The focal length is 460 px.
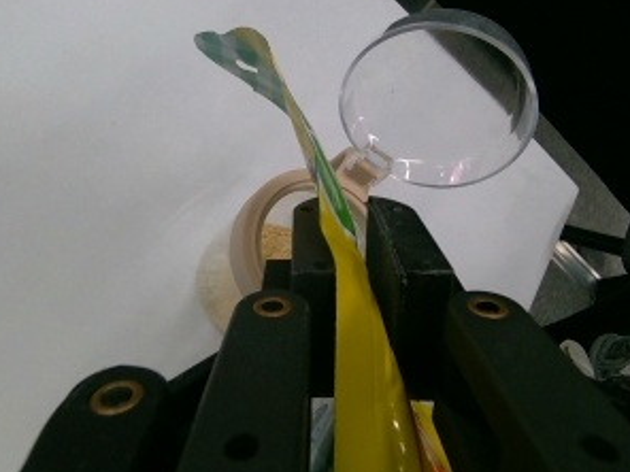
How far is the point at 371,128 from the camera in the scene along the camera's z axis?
0.694 feet

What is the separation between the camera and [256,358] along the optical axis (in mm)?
63

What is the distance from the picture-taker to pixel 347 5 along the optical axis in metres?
0.39

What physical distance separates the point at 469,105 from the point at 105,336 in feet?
0.71

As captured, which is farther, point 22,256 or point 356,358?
point 22,256

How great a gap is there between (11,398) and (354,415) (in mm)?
223

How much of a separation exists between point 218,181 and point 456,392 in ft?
0.81

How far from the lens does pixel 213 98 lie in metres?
0.31

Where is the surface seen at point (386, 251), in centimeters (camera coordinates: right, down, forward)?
(1.4, 0.3, 8.9)

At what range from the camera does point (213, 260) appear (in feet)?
0.94

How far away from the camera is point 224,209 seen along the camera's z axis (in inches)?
11.66

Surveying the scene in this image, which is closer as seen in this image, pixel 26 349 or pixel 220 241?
pixel 26 349

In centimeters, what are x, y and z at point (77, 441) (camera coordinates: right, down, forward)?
(-2.7, 2.3, 5.2)

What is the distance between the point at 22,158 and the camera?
0.25 meters

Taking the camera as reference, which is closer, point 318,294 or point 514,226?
point 318,294

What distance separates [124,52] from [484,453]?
31.0 cm

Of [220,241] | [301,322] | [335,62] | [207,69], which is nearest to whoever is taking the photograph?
[301,322]

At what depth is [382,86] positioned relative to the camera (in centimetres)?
19.7

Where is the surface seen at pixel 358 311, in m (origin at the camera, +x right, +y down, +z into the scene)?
(0.008, 0.014, 0.086)

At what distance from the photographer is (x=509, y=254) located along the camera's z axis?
0.40m

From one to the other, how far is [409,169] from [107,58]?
0.675 ft

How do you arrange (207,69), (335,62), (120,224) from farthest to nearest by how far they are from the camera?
(335,62), (207,69), (120,224)

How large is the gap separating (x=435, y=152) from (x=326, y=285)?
144mm
